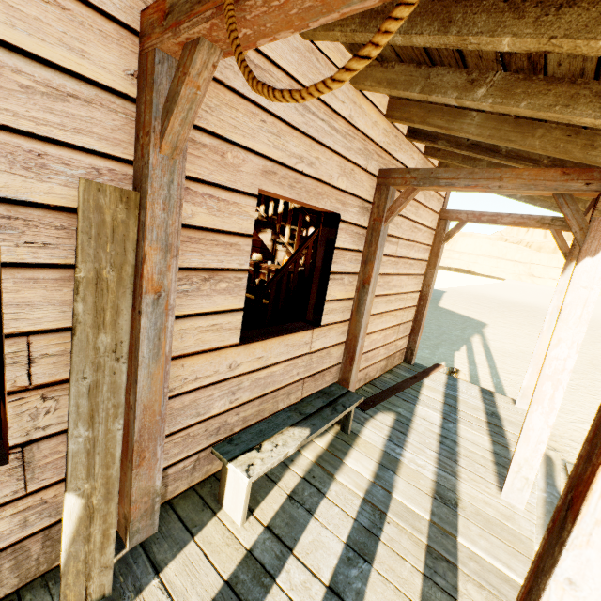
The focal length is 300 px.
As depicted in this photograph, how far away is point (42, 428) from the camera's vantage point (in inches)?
56.5

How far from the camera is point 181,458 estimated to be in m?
2.14

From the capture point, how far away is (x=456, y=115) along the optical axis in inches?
104

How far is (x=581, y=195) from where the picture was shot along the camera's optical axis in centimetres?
232

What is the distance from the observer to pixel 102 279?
4.51ft

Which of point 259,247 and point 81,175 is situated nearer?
point 81,175

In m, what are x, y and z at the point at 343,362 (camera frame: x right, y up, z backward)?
(0.52, -0.76, -3.68)

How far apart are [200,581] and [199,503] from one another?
506 mm

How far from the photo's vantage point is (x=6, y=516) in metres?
1.41

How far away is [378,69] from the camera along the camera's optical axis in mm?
2336

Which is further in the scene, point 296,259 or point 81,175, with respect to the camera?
point 296,259

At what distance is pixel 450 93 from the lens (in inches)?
80.2

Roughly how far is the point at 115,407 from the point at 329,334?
2.20 meters

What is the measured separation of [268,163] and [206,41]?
0.94 metres

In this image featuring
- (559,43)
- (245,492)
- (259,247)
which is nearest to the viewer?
(559,43)

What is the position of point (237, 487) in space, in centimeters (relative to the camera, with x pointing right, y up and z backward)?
(-43, -127, -204)

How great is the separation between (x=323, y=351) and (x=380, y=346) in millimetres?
1616

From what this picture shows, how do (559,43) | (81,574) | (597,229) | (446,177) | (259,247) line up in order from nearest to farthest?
(559,43) < (81,574) < (597,229) < (446,177) < (259,247)

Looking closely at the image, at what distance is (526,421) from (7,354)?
11.4 feet

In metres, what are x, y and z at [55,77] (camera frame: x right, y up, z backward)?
(-0.95, 0.87, -1.17)

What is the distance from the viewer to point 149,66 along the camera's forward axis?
1294 millimetres

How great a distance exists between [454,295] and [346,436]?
74.3ft

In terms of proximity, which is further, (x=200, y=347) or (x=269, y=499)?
(x=269, y=499)
